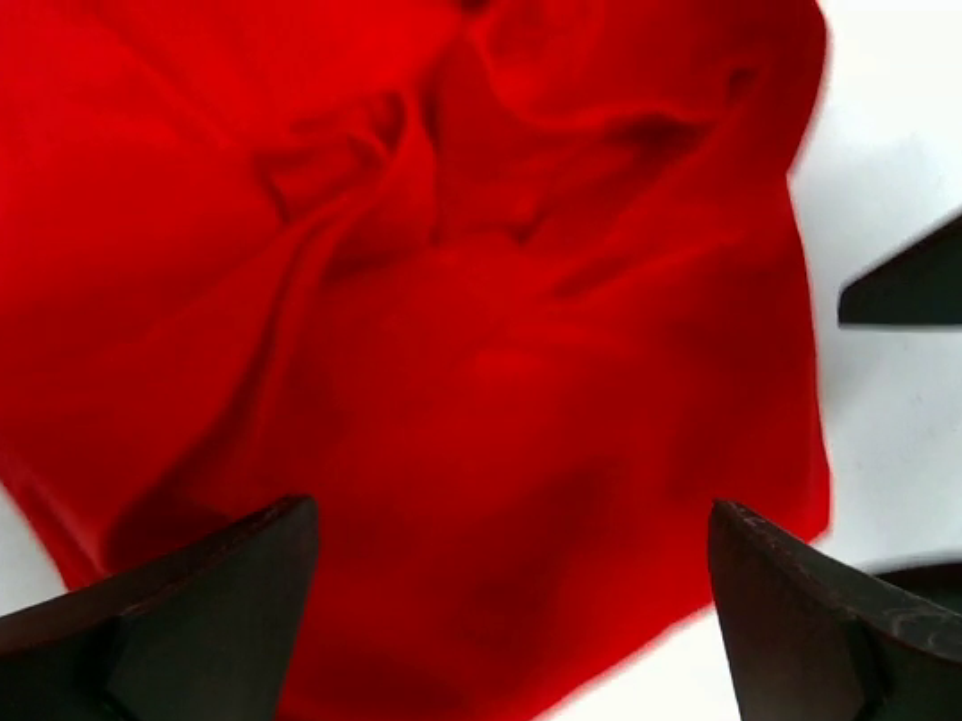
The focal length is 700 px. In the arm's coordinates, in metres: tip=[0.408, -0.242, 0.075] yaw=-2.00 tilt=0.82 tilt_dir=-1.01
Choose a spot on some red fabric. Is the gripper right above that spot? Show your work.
Red fabric: pixel (433, 267)
Spot straight below the gripper: (441, 473)
Offset right in the picture ≈ 0.002 m
Offset up in the picture ≈ 0.051 m
Picture right, in the arm's axes = (cos(yaw), sin(yaw)) = (cos(-2.00), sin(-2.00)) = (-0.416, -0.909)
Picture up, in the arm's axes = (-sin(yaw), cos(yaw)) = (0.909, -0.416)
Move = offset right × picture right + offset up × picture up = 0.002 × (-0.416, -0.909) + 0.051 × (0.909, -0.416) = (0.046, -0.023) m
New position = tip + move = (0.408, -0.242) + (0.046, -0.023) = (0.454, -0.265) m
Length of the move = √(0.046² + (-0.023)²) = 0.051 m
Lined up (within 0.02 m)? 0.051 ≥ 0.02, so no
